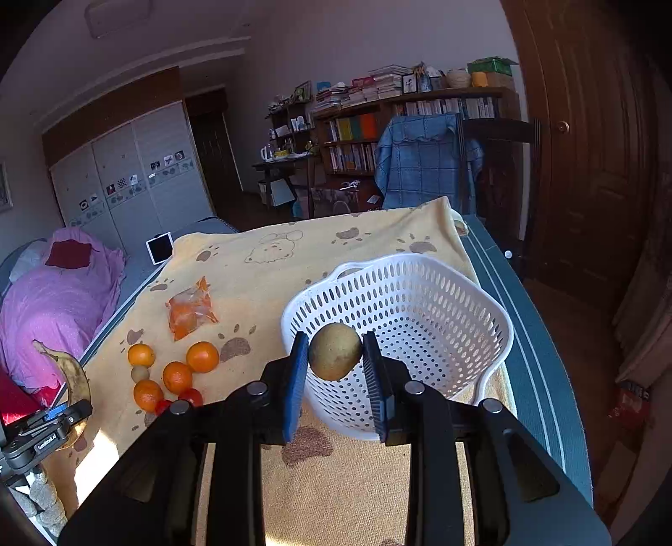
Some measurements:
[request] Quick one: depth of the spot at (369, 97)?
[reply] 1.396 m
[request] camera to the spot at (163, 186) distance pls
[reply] 2.996 m
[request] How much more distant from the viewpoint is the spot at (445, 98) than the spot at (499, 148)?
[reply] 0.219 m
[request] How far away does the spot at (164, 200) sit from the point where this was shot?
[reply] 3.071 m
